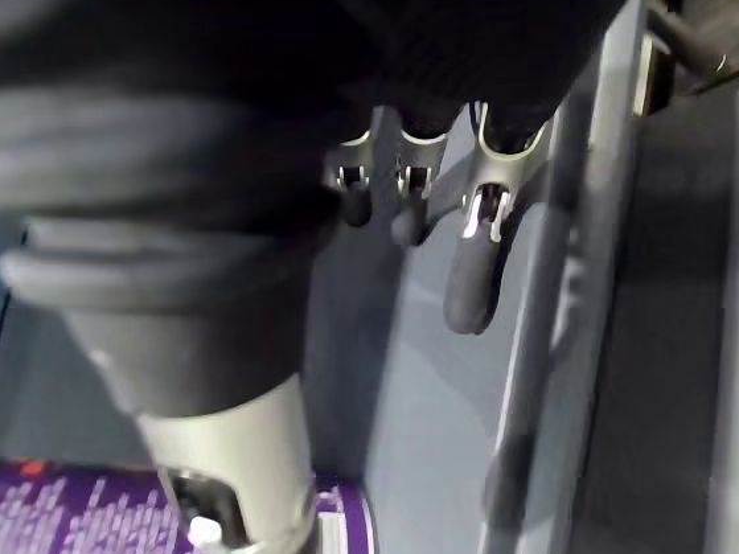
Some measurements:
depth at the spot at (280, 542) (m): 0.075
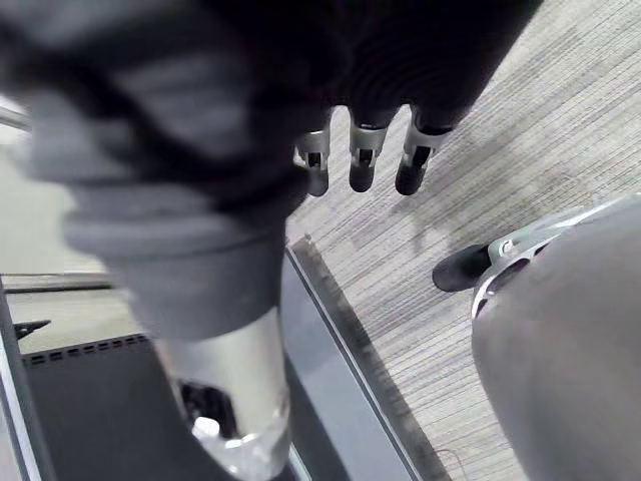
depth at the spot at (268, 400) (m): 0.073
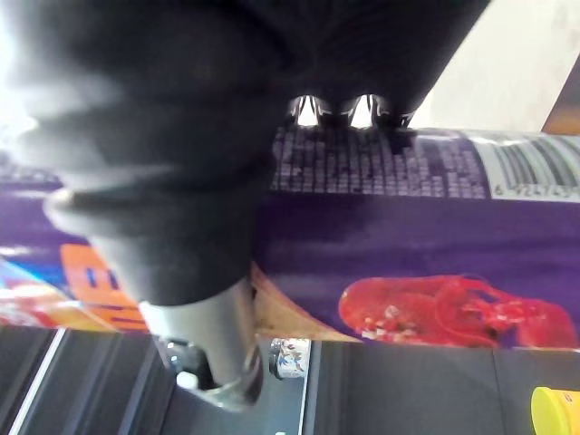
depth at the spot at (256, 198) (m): 0.061
